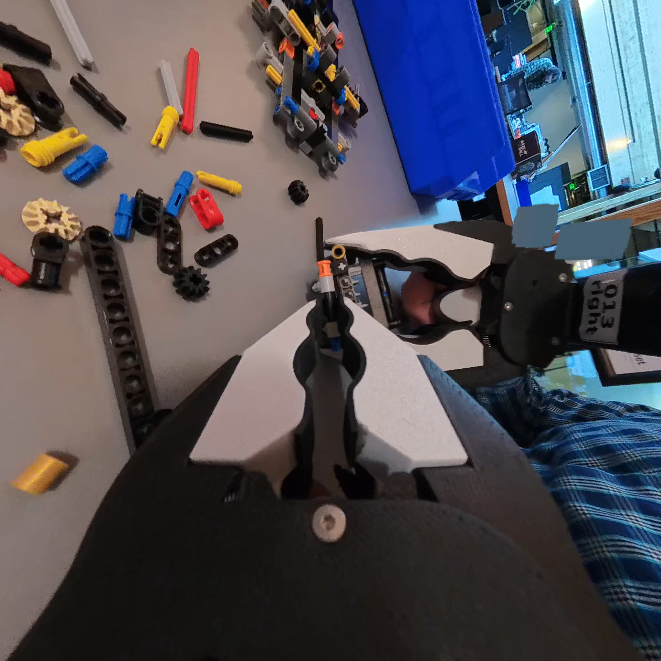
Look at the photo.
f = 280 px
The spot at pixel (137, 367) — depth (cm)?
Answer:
~9 centimetres
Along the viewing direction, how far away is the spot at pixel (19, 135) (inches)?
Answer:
~3 inches
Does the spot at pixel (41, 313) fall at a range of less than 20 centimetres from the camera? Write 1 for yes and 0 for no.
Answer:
1
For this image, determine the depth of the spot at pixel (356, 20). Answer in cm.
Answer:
~32 centimetres
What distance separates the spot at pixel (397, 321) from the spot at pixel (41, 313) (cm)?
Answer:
~15 centimetres
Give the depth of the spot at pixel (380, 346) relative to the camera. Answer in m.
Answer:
~0.10 metres
